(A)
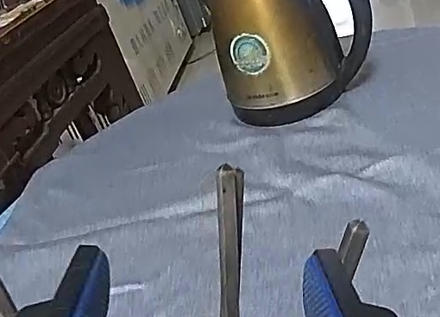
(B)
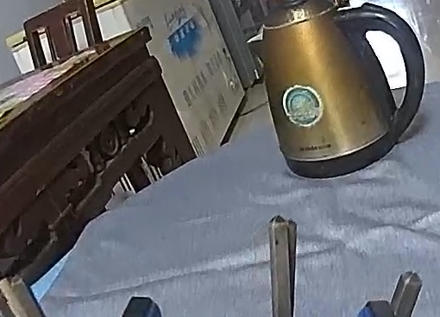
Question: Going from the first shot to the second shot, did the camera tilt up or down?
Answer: Up

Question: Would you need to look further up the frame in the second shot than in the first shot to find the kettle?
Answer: No

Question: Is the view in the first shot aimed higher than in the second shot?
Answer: No

